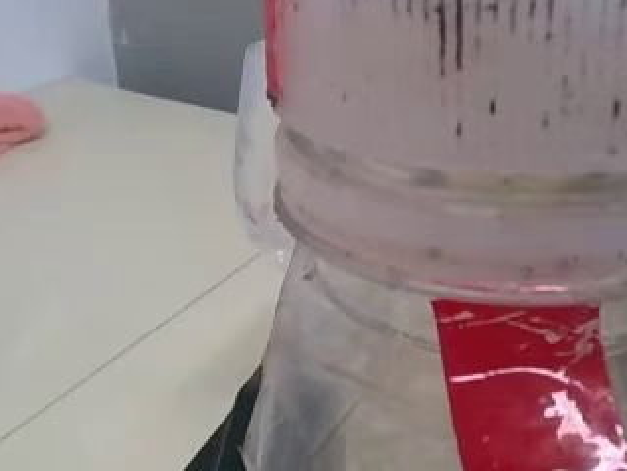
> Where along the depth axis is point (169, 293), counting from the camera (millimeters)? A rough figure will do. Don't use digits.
four hundred forty-four millimetres
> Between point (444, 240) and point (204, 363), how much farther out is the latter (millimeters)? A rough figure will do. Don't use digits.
three hundred thirty millimetres
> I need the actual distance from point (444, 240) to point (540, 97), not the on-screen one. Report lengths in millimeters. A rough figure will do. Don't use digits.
twelve millimetres
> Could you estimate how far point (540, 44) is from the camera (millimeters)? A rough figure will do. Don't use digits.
fifty-three millimetres
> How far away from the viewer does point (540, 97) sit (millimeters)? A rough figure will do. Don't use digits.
fifty-three millimetres
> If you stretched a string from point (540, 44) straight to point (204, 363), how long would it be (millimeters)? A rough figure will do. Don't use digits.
three hundred forty-nine millimetres
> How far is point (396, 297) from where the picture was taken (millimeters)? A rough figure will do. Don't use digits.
sixty-one millimetres
